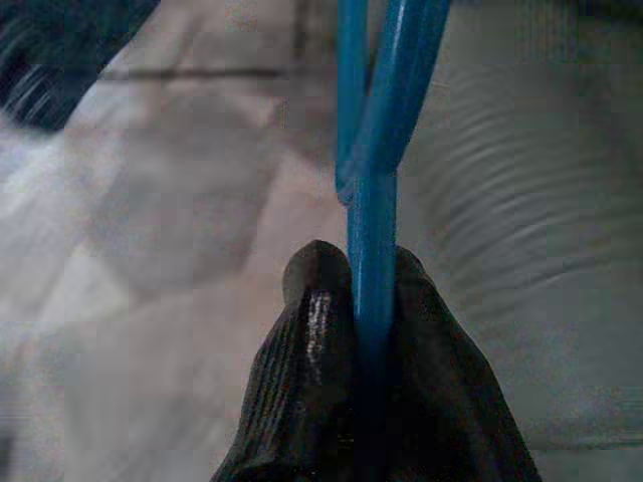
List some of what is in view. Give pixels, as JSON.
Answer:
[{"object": "blue hanger", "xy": [374, 121]}]

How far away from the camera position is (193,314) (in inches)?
27.82

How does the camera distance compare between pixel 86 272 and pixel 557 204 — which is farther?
pixel 86 272

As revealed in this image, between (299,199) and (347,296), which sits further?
(299,199)

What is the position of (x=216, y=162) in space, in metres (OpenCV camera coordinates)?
(-0.222, -0.155, 0.865)

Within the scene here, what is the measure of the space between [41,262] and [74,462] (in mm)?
331

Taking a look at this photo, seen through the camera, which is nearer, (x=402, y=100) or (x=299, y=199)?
(x=402, y=100)

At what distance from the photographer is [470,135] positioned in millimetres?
484

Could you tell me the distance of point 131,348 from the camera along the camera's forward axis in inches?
26.03

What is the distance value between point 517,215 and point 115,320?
0.63m

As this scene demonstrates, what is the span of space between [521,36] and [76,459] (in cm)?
82.9

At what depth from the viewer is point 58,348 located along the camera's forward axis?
0.64 m

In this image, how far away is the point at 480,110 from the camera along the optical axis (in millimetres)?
483

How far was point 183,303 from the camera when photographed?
71.4cm

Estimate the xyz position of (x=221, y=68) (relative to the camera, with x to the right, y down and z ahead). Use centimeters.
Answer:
(-24.3, -40.6, 99.5)

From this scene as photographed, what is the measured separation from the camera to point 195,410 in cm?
63.4

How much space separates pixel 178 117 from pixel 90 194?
24.9 cm

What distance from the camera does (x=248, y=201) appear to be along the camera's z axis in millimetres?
837
